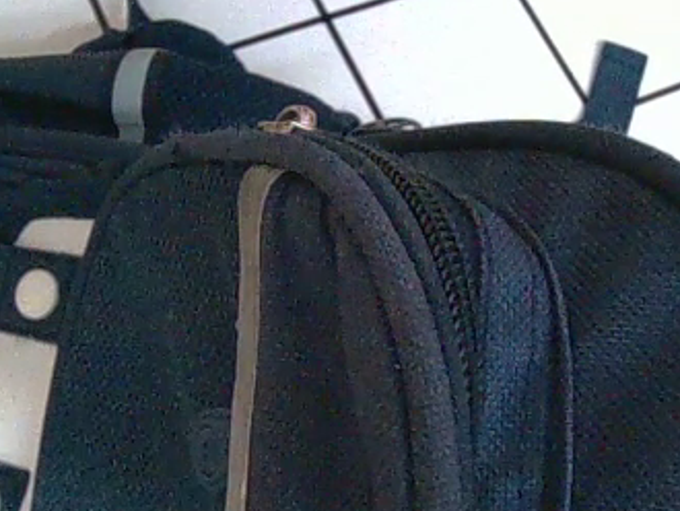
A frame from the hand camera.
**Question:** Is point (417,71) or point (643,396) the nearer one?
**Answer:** point (643,396)

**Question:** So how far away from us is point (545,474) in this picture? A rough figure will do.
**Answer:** ~0.10 m

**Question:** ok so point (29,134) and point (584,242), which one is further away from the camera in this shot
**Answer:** point (29,134)

